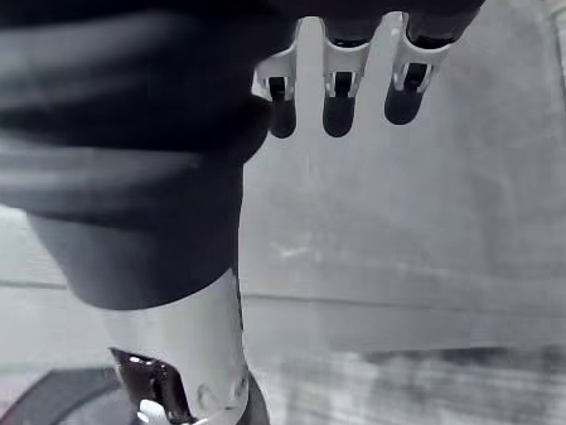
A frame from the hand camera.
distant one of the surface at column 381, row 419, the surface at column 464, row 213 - the surface at column 381, row 419
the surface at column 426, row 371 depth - 70.3 centimeters
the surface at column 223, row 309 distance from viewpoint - 8.6 centimeters
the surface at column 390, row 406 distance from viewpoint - 75.0 centimeters
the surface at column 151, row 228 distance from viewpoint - 6.4 centimeters
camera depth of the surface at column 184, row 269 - 7.3 centimeters
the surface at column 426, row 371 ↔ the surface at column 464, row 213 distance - 45.5 centimeters
